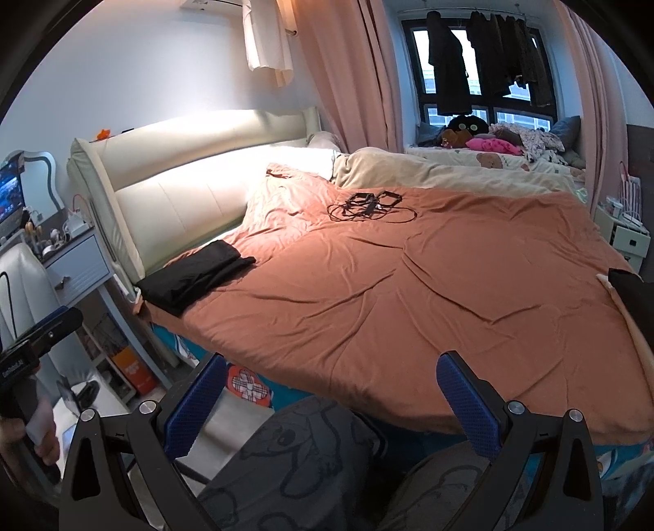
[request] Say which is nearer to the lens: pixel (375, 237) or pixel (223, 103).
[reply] pixel (375, 237)
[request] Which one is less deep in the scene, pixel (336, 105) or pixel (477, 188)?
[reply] pixel (477, 188)
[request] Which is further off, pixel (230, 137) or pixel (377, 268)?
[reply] pixel (230, 137)
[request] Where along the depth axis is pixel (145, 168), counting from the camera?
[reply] 34.4 inches
